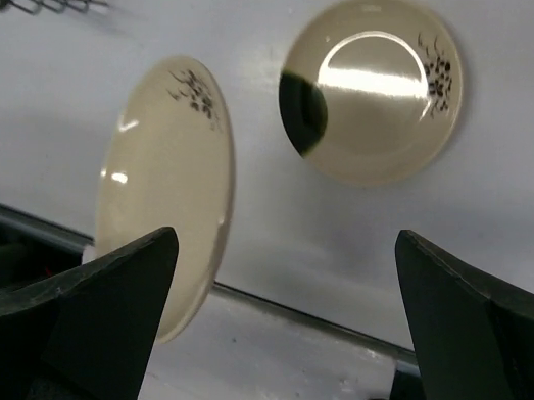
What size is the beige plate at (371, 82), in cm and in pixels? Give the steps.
Actual size ≈ 15.0 cm
Edges: (341, 180), (401, 0)
Apparent size = sqrt((401 - 341)^2 + (180 - 0)^2) = 190 px
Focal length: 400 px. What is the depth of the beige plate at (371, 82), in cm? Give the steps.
Depth = focal length * actual size / apparent size = 400 * 15.0 / 190 = 31.6 cm
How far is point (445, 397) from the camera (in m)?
0.097
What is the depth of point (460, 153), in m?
0.315
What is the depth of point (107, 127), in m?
0.469
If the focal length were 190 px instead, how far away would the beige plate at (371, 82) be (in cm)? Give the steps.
Depth = focal length * actual size / apparent size = 190 * 15.0 / 190 = 15.0 cm
